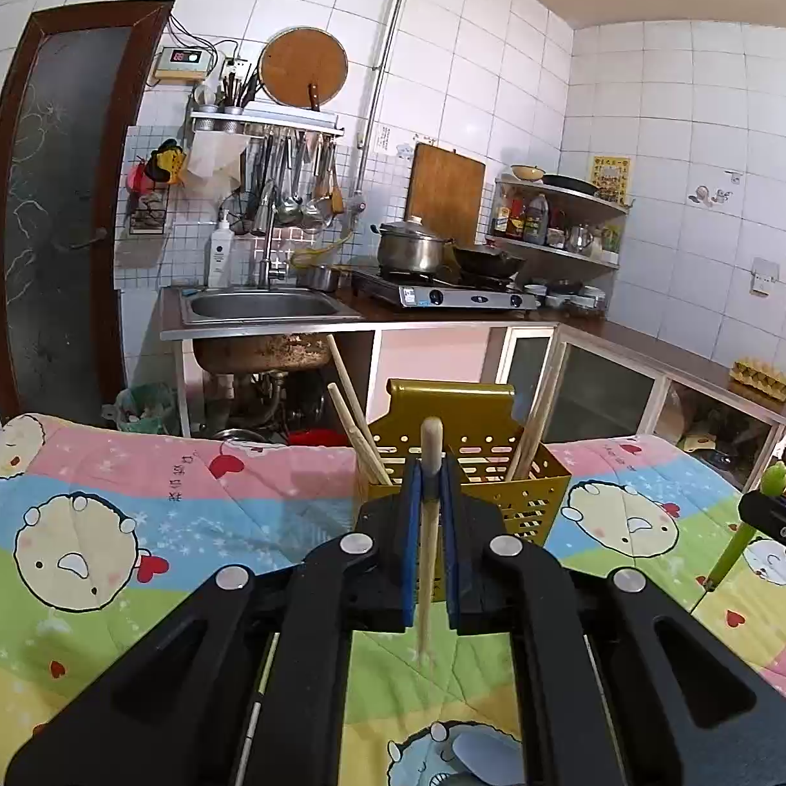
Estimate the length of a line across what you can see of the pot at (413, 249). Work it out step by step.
Physical size ≈ 27.0 cm
Edges: (377, 253), (449, 240)
Size in pixels = √((449 - 377)² + (253 - 240)²) = 73 px
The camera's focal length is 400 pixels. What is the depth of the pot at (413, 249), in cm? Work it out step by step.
Distance = focal length × physical size / size in pixels = 400 × 27.0 / 73 = 147.9 cm
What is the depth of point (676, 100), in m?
1.488
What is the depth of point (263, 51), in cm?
103.0
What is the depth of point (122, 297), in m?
1.105
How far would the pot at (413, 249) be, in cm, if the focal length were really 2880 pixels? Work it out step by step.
Distance = focal length × physical size / size in pixels = 2880 × 27.0 / 73 = 1065.2 cm
